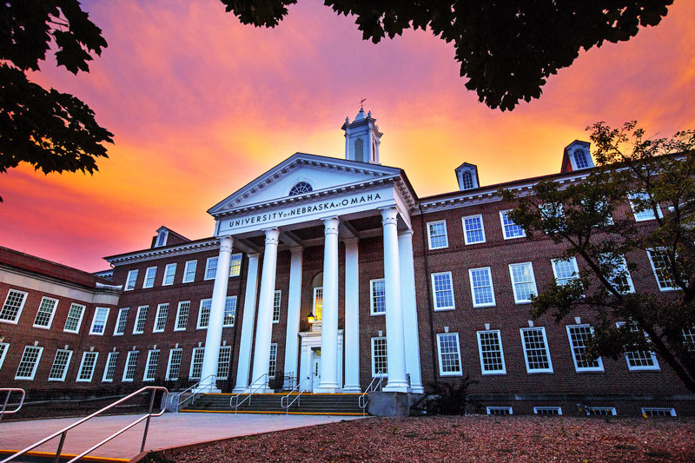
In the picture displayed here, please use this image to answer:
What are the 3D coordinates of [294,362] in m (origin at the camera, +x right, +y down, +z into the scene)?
(-3.50, 8.61, 25.64)

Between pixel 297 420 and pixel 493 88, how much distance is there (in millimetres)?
13898

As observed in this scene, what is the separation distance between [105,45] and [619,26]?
5834 millimetres

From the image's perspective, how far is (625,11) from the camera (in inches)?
144

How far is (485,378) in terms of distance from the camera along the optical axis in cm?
2125

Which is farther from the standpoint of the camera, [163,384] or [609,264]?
[163,384]

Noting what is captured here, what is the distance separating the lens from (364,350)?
24.2 meters

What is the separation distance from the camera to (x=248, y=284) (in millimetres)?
29359

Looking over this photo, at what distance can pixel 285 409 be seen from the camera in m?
18.5

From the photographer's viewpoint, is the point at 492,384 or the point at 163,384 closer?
the point at 492,384

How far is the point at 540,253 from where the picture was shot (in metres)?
22.9

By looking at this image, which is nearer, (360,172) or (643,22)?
(643,22)

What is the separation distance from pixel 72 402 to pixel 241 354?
39.7 ft

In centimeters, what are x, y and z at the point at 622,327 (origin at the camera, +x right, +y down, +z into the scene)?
(920, 320, 1308)

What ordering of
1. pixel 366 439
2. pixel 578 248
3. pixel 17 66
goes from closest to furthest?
pixel 17 66, pixel 366 439, pixel 578 248

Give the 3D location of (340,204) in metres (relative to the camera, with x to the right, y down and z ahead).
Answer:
(-0.40, -1.64, 23.83)

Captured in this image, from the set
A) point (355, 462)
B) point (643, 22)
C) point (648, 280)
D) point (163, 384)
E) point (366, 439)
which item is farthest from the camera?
point (163, 384)

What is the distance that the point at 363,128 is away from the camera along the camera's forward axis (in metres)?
31.5

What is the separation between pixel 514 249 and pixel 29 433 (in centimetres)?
2302

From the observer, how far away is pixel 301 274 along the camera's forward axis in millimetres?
28031

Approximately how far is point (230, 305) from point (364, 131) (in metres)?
17.3

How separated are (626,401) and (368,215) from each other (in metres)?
16.0

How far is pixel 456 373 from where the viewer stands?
22.0 meters
